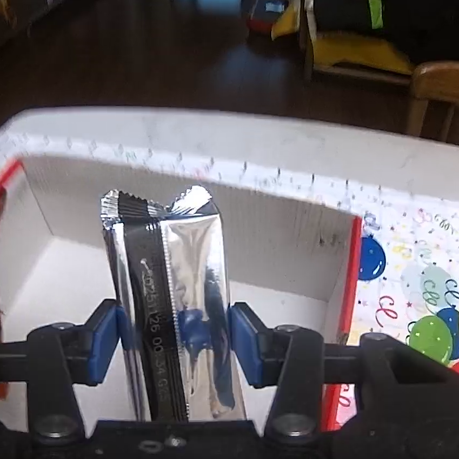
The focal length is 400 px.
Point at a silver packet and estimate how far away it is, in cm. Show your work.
Pixel: (165, 253)
Edges: (124, 311), (228, 298)
Size in the image = sqrt((228 - 124)**2 + (311 - 298)**2) = 105 px
Real size ~ 3.7 cm
Distance = focal length * real size / size in the image = 400 * 3.7 / 105 = 14.1 cm
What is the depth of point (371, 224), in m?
0.370
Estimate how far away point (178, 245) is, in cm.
14.1
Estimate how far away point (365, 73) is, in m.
1.694
